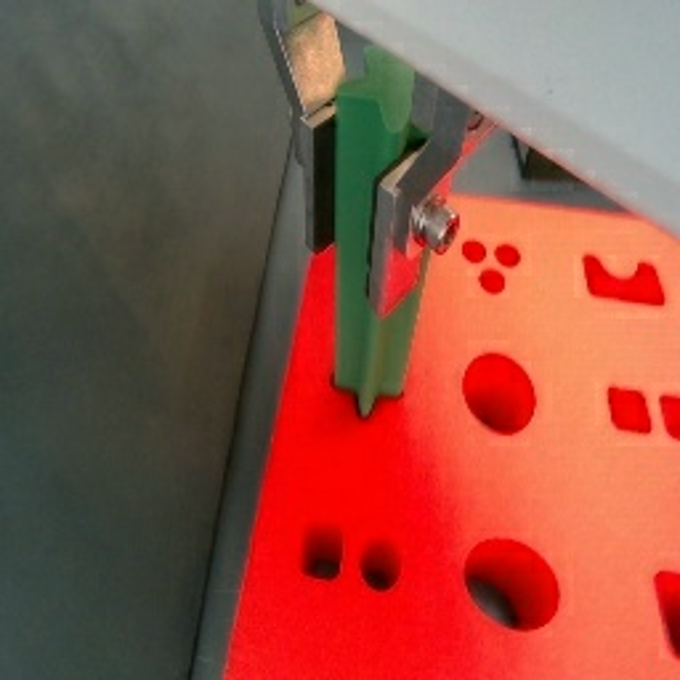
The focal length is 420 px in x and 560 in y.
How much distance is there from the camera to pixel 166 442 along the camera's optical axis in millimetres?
213

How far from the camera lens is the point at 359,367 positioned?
7.24 inches

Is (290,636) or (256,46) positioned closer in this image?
(290,636)

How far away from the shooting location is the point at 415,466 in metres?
0.189

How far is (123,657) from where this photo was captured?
0.174m

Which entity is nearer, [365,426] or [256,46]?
[365,426]

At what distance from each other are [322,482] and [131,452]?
0.093 metres

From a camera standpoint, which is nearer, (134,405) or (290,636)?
(290,636)

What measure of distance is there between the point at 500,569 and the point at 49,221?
245mm

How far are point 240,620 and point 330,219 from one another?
12.1 cm

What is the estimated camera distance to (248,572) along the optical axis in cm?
17.1

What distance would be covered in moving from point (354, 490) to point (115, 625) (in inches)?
4.35

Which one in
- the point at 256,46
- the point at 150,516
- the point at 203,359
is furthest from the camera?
the point at 256,46

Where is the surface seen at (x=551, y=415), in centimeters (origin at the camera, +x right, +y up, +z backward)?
(10.6, -2.6, -19.9)

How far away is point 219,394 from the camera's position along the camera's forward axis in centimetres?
24.6

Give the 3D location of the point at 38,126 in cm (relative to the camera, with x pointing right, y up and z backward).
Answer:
(-14.6, 8.1, -20.5)

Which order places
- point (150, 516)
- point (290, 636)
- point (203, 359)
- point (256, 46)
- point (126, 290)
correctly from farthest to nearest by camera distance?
point (256, 46) → point (203, 359) → point (126, 290) → point (150, 516) → point (290, 636)

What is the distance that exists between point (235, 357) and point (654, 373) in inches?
9.09

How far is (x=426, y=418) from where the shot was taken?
0.200m

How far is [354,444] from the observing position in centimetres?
19.5

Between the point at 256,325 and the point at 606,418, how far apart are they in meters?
0.209

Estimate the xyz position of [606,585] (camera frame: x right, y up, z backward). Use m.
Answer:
(0.110, -0.073, -0.165)

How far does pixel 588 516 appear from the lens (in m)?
0.177
